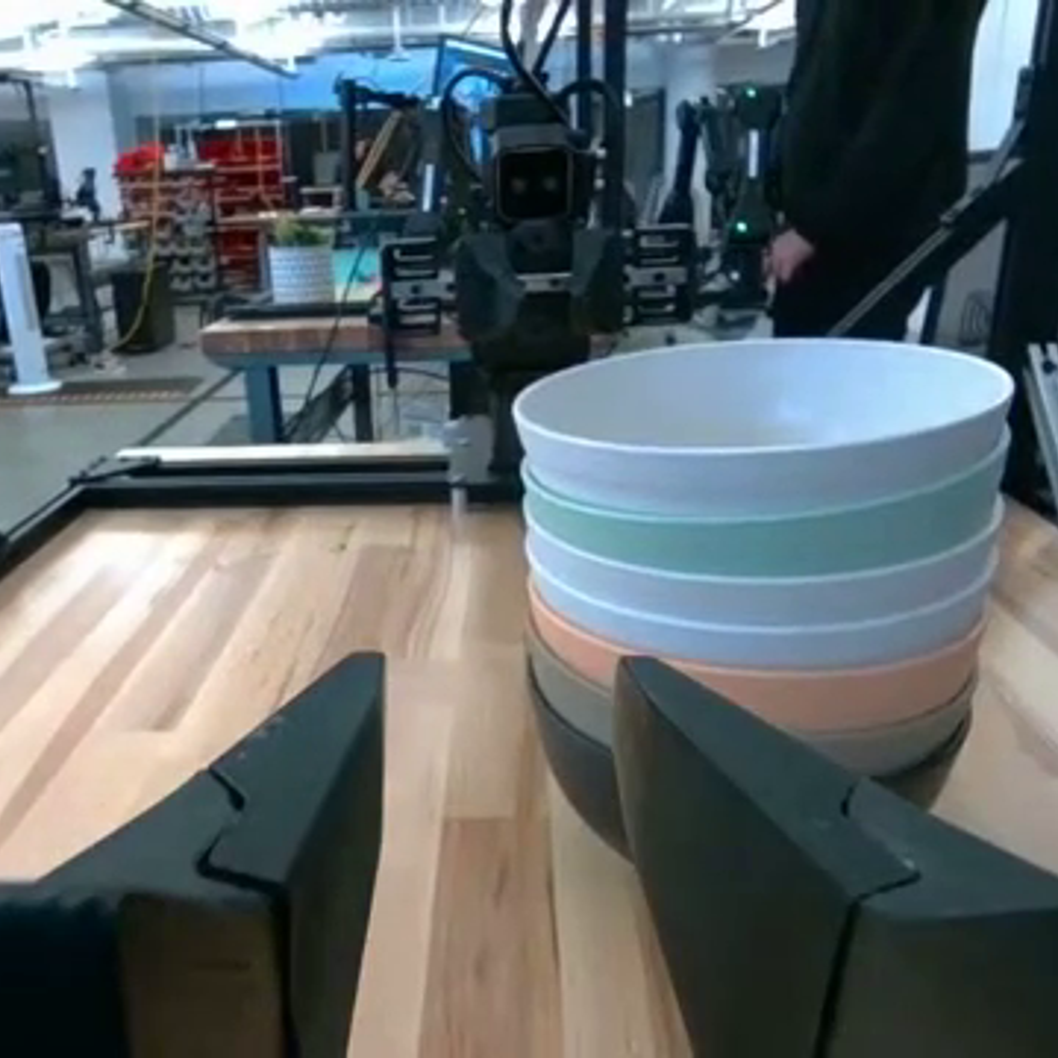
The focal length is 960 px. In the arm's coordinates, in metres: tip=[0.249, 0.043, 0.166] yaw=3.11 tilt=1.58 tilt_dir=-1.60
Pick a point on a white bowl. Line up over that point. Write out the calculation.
White bowl: at (797, 424)
Spot straight below the gripper: below the image
Gap right in the image ≈ 0.126 m
Gap up in the image ≈ 0.258 m
Image right, in the arm's axes = (cos(yaw), sin(yaw)) = (cos(3.11), sin(3.11)) = (-1.000, 0.032)
Image up, in the arm's axes = (-sin(yaw), cos(yaw)) = (-0.032, -1.000)
Move = gap right * image right + gap up * image up = 0.126 * (-1.000, 0.032) + 0.258 * (-0.032, -1.000) = (-0.134, -0.254) m
Goal = tip + move = (0.249, 0.043) + (-0.134, -0.254) = (0.115, -0.211) m
Distance to move = sqrt((-0.134)^2 + (-0.254)^2) = 0.287 m
Lined up before the move (within 0.02 m)? 0.287 >= 0.02, so no
